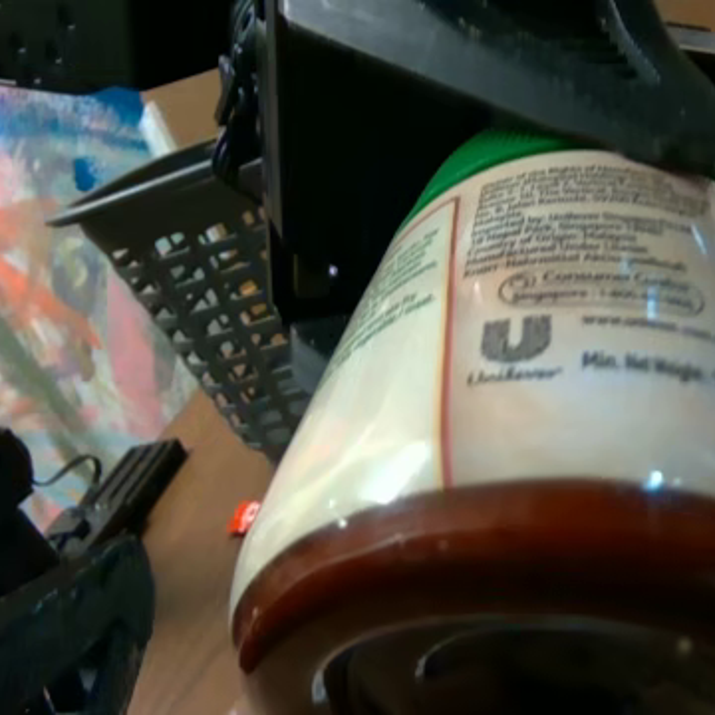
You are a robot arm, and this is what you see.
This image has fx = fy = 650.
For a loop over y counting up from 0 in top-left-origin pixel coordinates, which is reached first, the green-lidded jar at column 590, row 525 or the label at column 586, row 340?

the label

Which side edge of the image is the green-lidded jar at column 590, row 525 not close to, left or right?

left

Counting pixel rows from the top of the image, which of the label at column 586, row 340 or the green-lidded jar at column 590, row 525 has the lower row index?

the label

